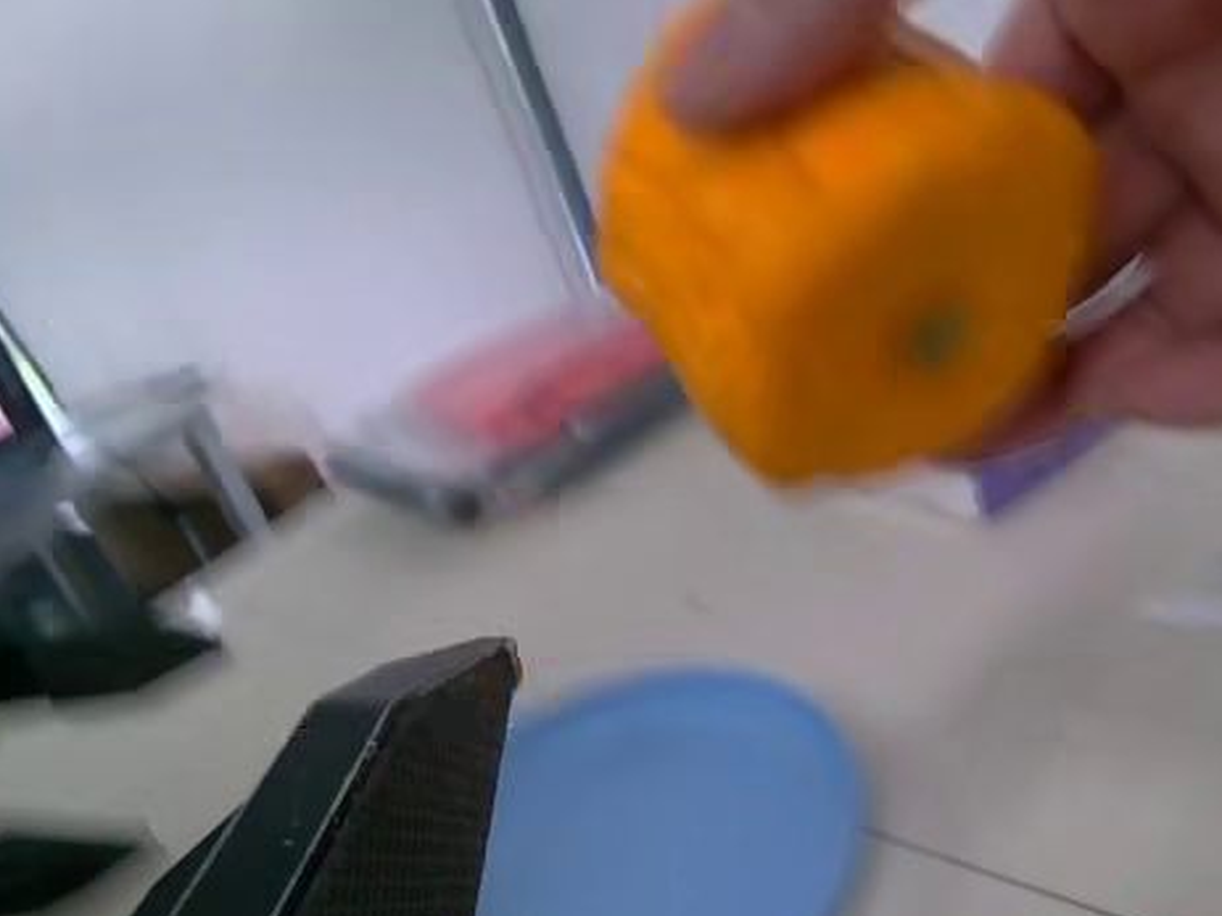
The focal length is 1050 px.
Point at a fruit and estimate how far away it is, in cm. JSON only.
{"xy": [843, 244], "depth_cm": 12.5}
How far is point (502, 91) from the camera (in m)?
0.918
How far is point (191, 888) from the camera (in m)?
0.062
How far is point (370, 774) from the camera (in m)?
0.069
